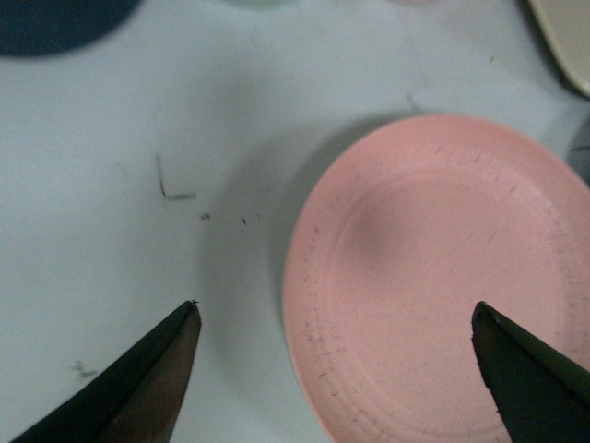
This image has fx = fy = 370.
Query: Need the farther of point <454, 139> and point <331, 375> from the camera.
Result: point <454, 139>
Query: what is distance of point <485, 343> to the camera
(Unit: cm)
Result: 9.3 cm
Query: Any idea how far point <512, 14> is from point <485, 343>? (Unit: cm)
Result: 33.5 cm
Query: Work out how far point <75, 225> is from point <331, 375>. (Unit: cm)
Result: 17.2 cm
